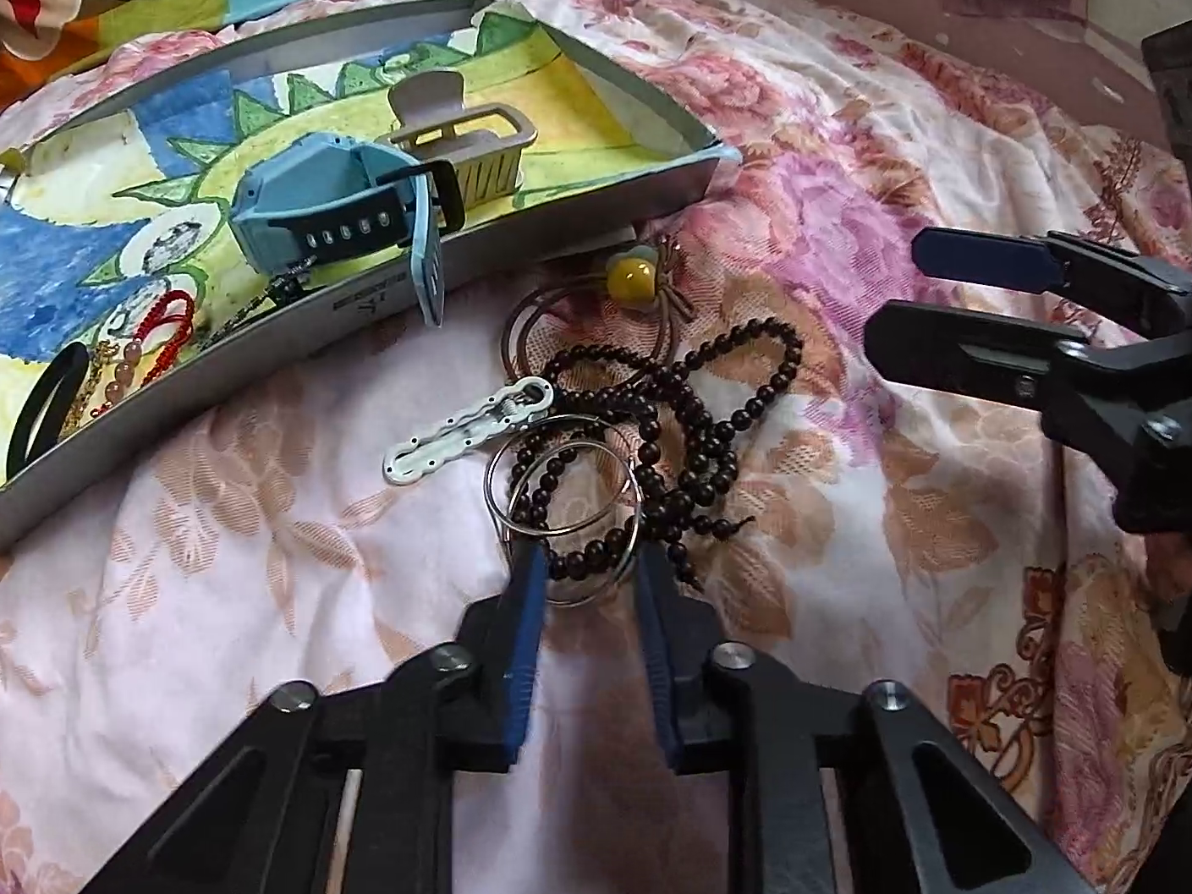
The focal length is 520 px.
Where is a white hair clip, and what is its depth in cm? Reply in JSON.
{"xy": [471, 435], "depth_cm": 15.9}
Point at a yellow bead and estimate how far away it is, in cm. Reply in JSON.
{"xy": [632, 278], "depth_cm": 17.1}
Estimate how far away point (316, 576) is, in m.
0.122
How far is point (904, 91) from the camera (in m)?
0.345
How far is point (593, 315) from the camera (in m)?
0.191
